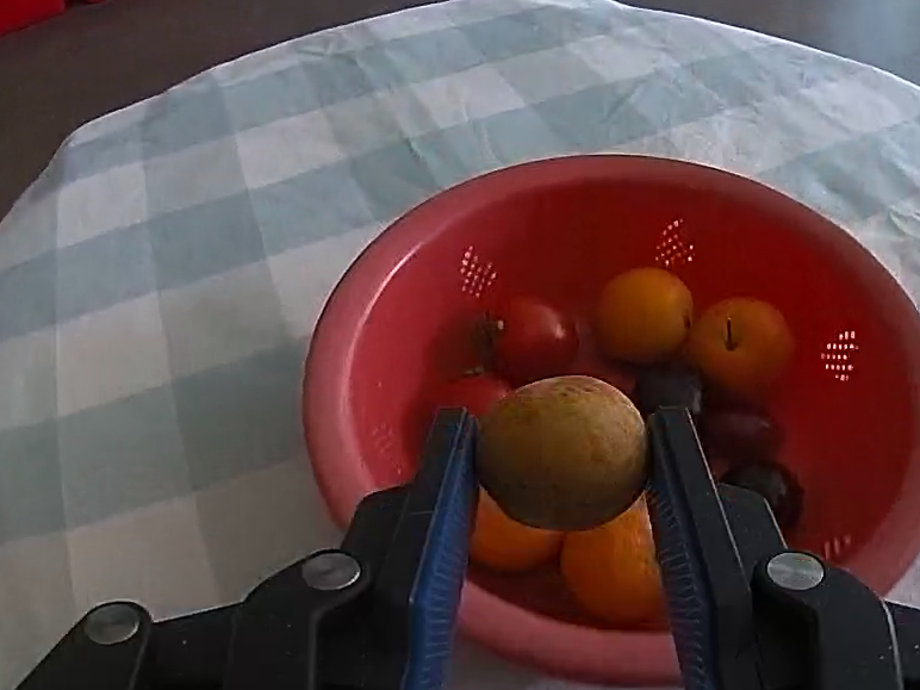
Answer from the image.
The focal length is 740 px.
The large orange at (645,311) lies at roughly 26.9 cm from the camera.
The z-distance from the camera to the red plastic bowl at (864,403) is 23.3 cm.
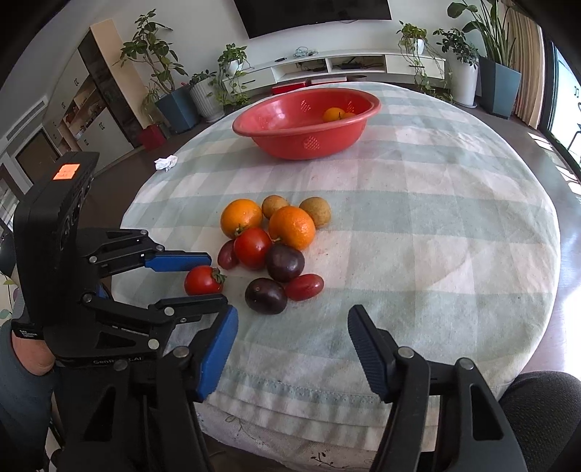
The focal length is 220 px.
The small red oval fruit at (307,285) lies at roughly 15.1 cm from the camera.
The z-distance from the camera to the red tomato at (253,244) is 17.0 cm.
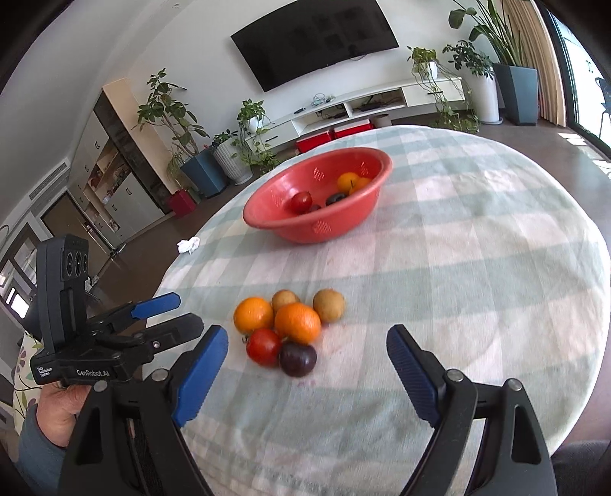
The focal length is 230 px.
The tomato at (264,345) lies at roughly 17.4 cm from the camera.
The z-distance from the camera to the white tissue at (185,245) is 42.7 cm.
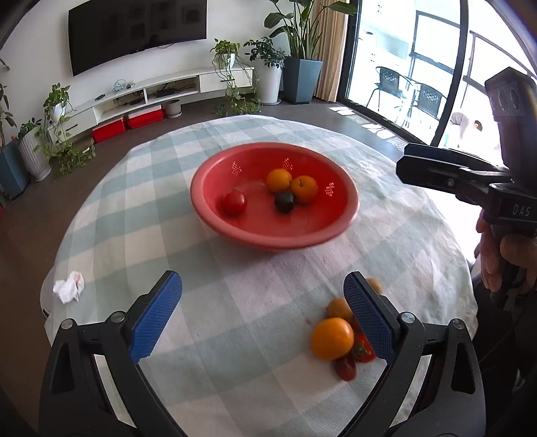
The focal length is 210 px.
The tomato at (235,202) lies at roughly 26.5 cm from the camera.
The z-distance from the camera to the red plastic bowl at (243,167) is 30.7 cm.
